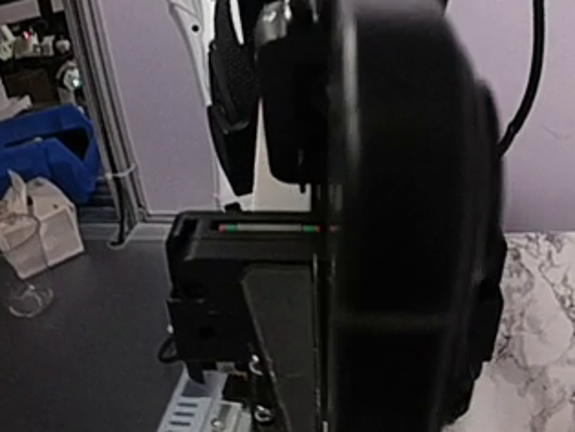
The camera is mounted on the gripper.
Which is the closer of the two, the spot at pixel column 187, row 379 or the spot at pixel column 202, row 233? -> spot at pixel column 202, row 233
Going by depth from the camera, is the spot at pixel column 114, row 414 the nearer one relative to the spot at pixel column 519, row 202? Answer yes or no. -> yes
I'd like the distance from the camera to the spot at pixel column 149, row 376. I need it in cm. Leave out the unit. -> 57.1
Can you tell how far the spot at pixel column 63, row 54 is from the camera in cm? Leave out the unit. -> 115.0
